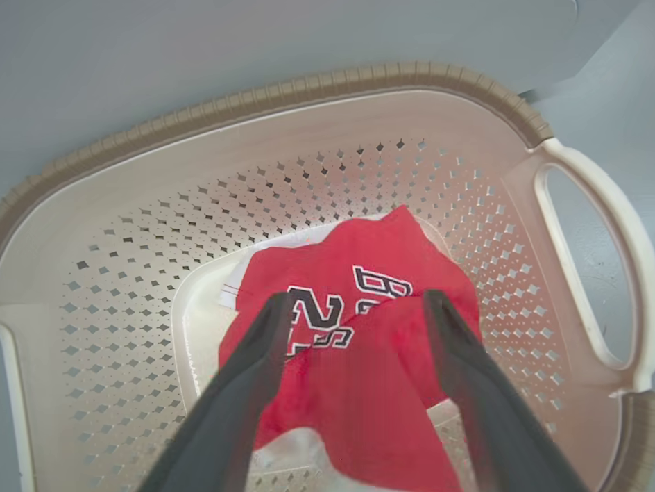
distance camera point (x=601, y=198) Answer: about 122 mm
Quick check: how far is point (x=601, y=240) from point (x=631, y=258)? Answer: about 302 mm
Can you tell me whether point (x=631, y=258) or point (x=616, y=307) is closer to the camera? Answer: point (x=631, y=258)
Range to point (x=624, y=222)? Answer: about 115 mm
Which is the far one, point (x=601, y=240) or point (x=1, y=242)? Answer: point (x=601, y=240)
